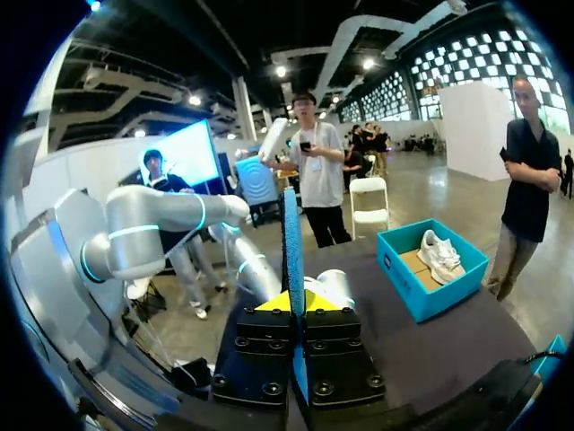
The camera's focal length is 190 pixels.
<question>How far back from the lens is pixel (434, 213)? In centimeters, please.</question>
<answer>About 252 cm from the camera.</answer>
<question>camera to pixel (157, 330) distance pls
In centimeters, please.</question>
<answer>That's 138 cm.</answer>
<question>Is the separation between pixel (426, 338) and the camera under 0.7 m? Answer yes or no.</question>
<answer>yes</answer>
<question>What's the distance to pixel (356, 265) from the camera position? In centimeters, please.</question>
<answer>It's 78 cm away.</answer>
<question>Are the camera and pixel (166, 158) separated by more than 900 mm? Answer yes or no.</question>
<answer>yes</answer>
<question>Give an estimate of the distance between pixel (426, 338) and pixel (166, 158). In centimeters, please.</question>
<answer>Around 253 cm, point to point.</answer>
